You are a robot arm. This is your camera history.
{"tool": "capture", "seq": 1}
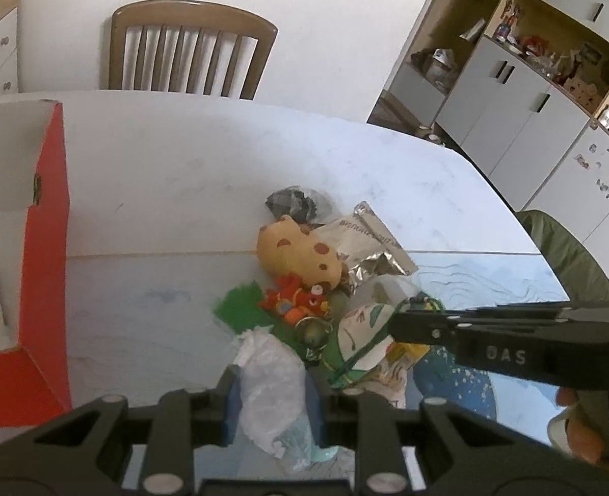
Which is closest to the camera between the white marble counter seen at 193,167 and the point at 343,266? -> The point at 343,266.
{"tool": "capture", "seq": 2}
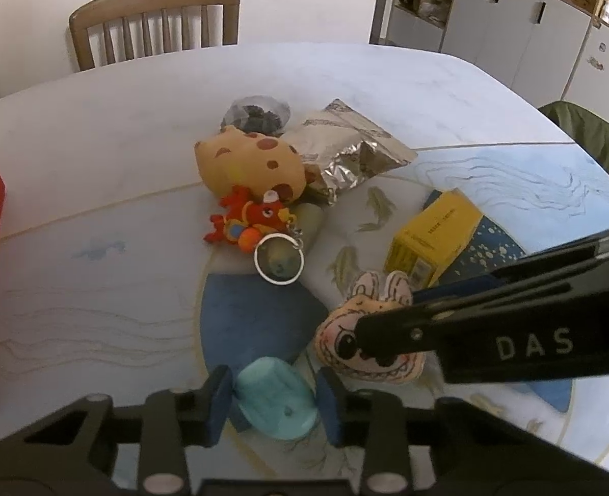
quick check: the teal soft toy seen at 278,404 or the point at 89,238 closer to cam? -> The teal soft toy seen at 278,404.
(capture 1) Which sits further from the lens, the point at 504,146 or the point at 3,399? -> The point at 504,146.
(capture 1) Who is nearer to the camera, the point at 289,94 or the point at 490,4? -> The point at 289,94.
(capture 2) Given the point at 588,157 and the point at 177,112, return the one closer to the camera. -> The point at 177,112.
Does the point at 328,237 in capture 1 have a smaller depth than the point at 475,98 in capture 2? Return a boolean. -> True
